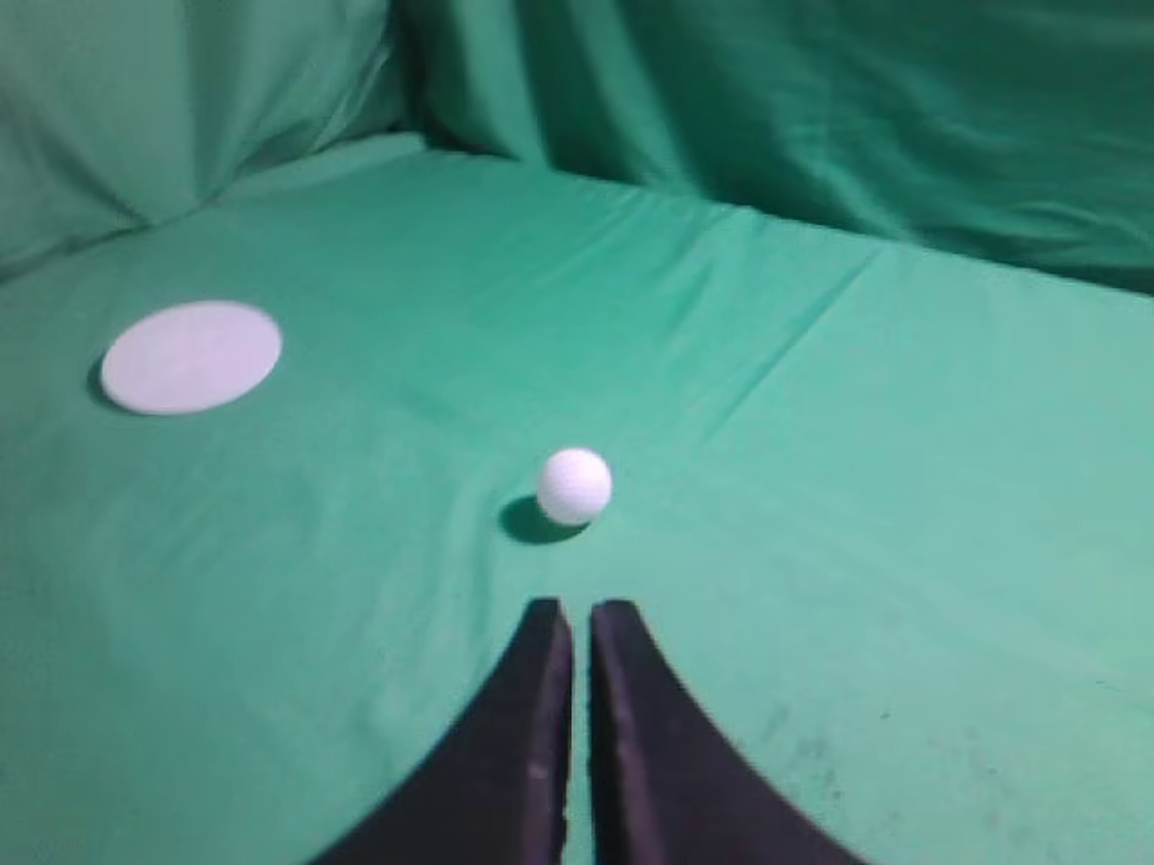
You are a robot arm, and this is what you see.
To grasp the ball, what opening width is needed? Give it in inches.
1.5
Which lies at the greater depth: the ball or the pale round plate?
pale round plate
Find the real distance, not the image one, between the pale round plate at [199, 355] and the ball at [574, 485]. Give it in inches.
13.2
